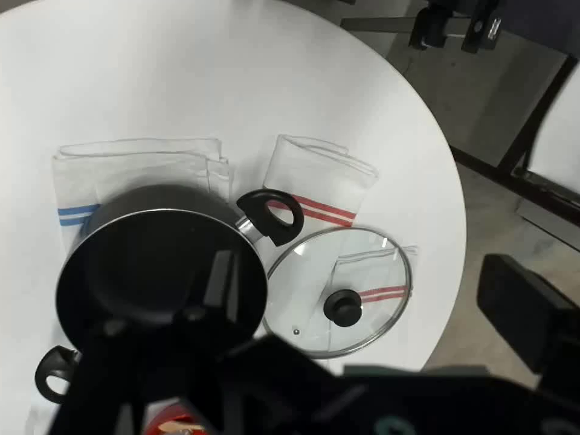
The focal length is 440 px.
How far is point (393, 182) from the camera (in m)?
0.641
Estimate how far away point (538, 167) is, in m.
1.172
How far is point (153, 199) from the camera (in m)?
0.509
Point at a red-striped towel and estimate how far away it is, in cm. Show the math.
Location: (318, 171)
Edge pixels: (300, 239), (332, 143)
Span in the image = √((332 − 300)² + (239 − 143)²) = 101 px
Physical span ≈ 14.5 cm
Distance from the camera = focal length × physical span ÷ span in the image = 440 × 14.5 ÷ 101 = 63.2 cm
